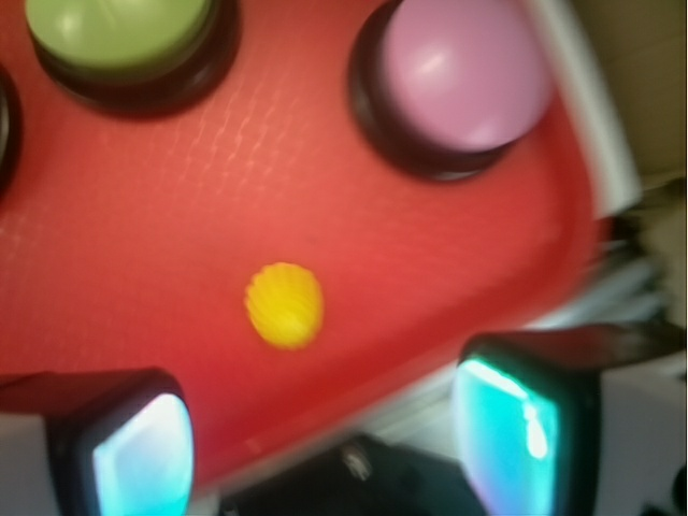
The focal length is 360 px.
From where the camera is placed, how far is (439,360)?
0.529 ft

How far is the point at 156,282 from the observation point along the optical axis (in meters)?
0.154

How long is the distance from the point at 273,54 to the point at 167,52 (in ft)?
0.158

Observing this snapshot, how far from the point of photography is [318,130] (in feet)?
0.526

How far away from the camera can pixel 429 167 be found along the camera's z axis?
16.1 cm

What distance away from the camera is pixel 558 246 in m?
0.180

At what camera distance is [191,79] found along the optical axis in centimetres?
14.3

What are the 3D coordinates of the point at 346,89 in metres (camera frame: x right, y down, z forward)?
(0.009, -0.079, 0.159)

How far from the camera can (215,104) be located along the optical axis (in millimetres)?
152

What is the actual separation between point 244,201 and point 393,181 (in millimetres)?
70

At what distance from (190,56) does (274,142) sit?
1.84 inches

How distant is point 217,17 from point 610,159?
0.226 meters

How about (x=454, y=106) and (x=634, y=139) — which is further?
(x=634, y=139)

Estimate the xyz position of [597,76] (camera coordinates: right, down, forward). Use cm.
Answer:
(16.5, -11.4, 19.9)

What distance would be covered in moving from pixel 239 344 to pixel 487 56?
0.162 metres

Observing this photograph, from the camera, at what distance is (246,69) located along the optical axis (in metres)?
0.153

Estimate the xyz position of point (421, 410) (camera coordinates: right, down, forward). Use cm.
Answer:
(4.4, 6.8, 16.2)

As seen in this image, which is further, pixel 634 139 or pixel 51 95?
pixel 634 139

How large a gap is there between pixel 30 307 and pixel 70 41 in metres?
0.110

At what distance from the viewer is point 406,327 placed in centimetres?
17.1
